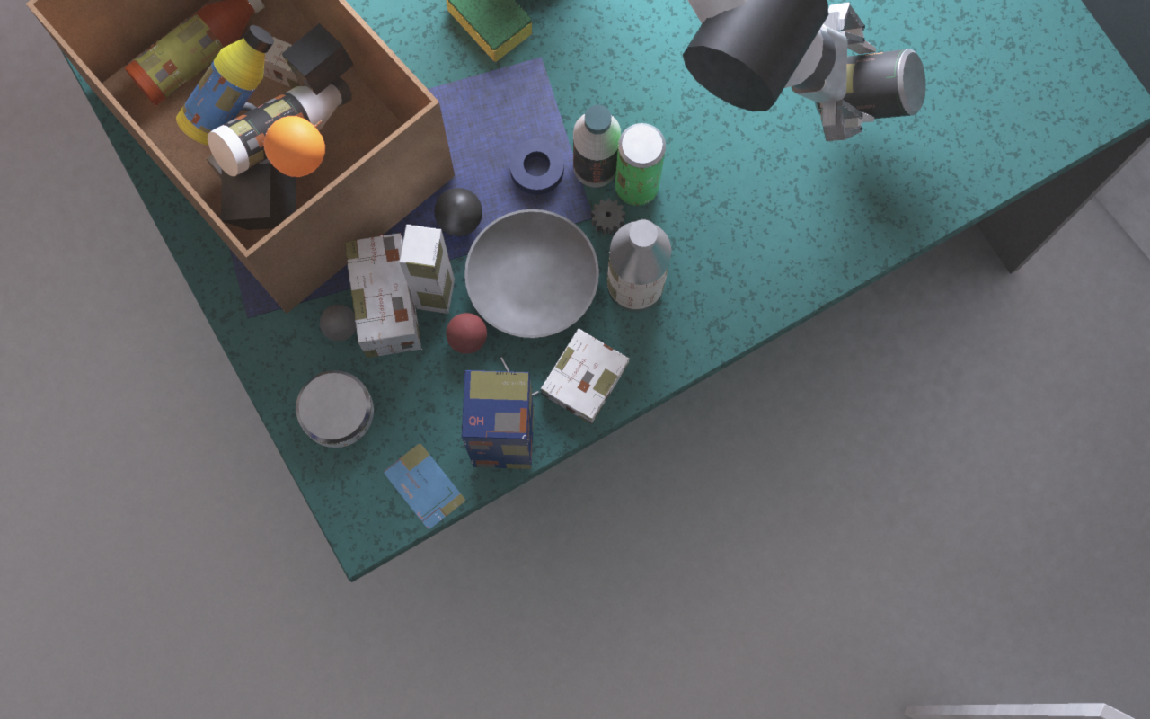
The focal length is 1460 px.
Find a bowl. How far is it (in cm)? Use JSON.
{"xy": [532, 273], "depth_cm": 172.9}
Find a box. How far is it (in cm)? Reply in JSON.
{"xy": [381, 297], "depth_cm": 165.0}
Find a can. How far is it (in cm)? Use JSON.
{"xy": [640, 164], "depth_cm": 162.7}
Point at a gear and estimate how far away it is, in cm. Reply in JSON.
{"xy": [612, 214], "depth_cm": 173.0}
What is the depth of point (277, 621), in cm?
228.3
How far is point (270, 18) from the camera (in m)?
1.80
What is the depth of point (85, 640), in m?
2.28
